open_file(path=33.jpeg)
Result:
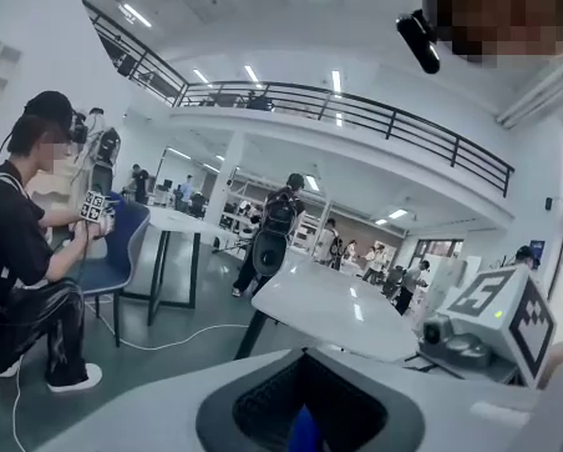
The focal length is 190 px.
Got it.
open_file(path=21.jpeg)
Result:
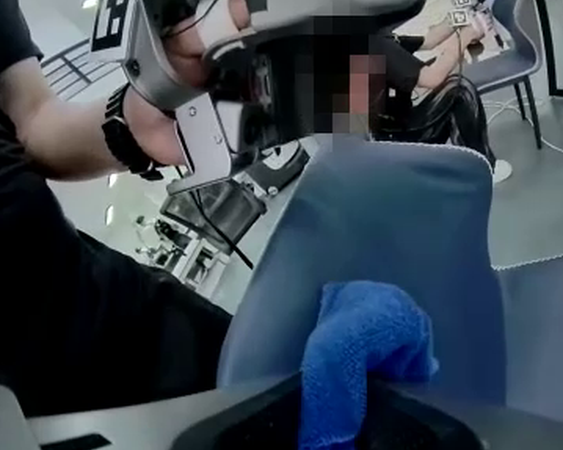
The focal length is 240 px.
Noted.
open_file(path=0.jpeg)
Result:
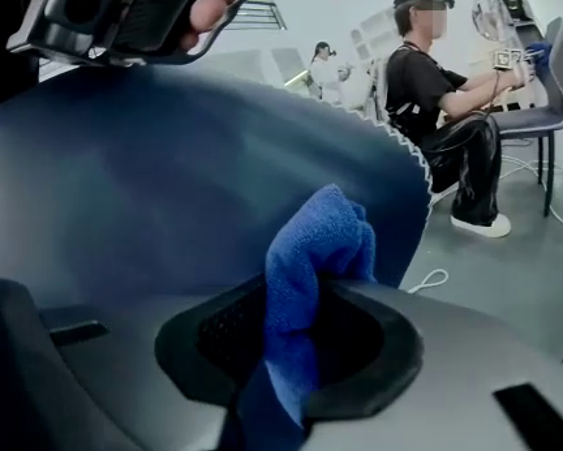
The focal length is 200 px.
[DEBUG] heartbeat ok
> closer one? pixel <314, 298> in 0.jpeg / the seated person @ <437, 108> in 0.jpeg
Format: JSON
{"value": "pixel <314, 298> in 0.jpeg"}
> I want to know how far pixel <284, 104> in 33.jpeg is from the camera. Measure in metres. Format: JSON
{"value_m": 3.70}
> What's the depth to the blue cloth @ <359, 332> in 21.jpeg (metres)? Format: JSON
{"value_m": 0.08}
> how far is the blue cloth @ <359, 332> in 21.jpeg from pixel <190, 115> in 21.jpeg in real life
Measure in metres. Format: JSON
{"value_m": 0.14}
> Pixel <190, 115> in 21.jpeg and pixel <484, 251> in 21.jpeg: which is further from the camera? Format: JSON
{"value": "pixel <484, 251> in 21.jpeg"}
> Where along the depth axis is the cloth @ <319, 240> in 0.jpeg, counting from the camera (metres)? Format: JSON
{"value_m": 0.09}
